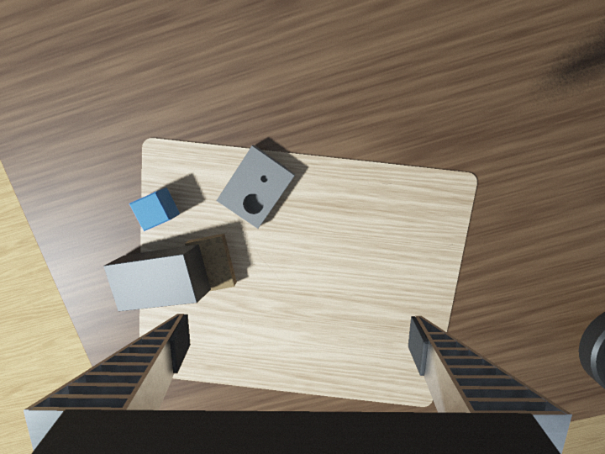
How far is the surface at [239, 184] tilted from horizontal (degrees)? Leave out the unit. 0
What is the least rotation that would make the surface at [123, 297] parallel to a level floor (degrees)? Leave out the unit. 11
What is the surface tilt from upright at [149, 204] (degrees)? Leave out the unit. 90
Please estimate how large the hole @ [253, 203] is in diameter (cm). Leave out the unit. 2
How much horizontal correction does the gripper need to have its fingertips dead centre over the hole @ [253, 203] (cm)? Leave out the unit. 5
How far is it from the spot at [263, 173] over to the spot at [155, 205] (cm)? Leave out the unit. 10
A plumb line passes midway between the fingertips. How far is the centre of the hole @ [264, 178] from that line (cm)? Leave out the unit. 6
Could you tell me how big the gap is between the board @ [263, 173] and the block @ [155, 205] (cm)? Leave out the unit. 4
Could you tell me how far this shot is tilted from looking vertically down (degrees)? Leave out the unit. 13
